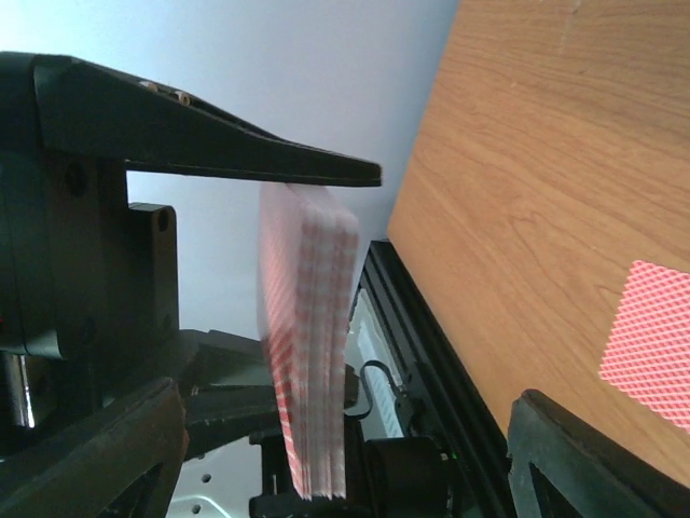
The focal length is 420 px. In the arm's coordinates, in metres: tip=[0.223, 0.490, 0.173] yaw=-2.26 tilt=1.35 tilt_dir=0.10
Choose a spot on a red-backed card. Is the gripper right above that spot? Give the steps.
Red-backed card: pixel (645, 362)
Spot straight below the gripper: (350, 408)
Offset right in the picture: about -0.054 m (as if seen from straight overhead; perspective puts the point's pixel right of the landing spot)
Offset up in the picture: about 0.017 m
Picture right, in the arm's axes = (cos(yaw), sin(yaw)) = (cos(-2.26), sin(-2.26)) = (-0.636, -0.772)
Picture up, in the arm's axes = (-sin(yaw), cos(yaw)) = (0.772, -0.636)
Move = offset right * picture right + offset up * picture up = -0.054 * (-0.636, -0.772) + 0.017 * (0.772, -0.636) = (0.047, 0.031) m
New position = tip + move = (0.223, 0.490) + (0.047, 0.031) = (0.270, 0.521) m
Length of the move = sqrt(0.047^2 + 0.031^2) = 0.056 m
Lined up (within 0.02 m)? 0.056 >= 0.02, so no
